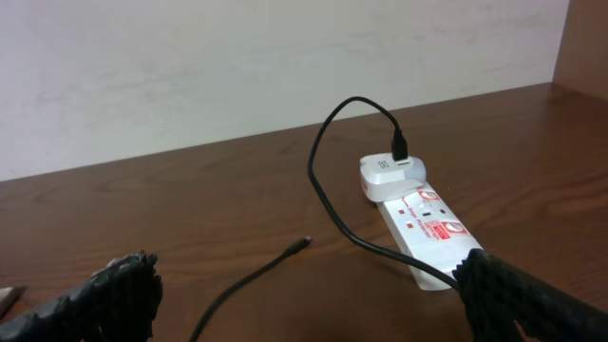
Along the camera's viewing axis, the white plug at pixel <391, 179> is 33.0 cm out.
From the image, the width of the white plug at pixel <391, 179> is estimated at 6.9 cm.
